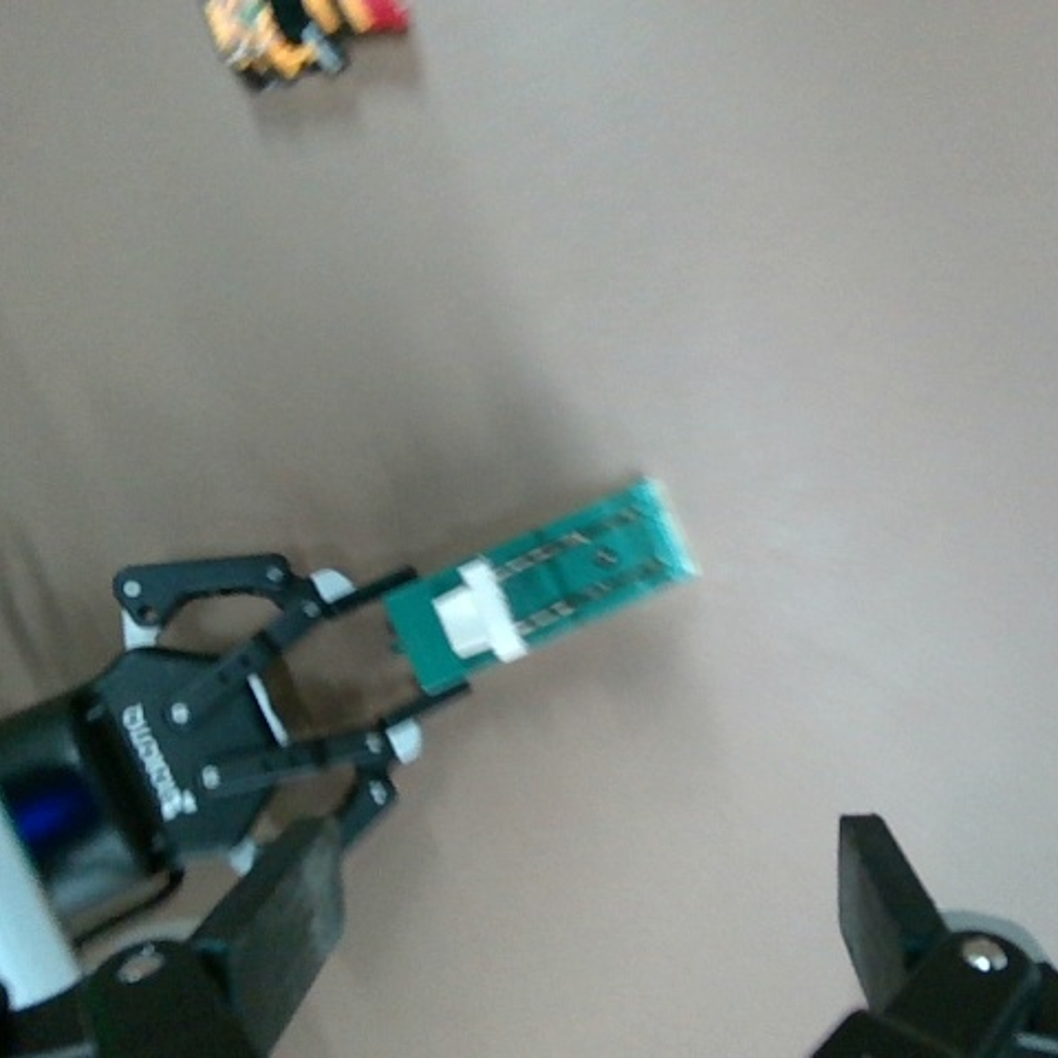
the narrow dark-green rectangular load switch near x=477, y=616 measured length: 5 inches
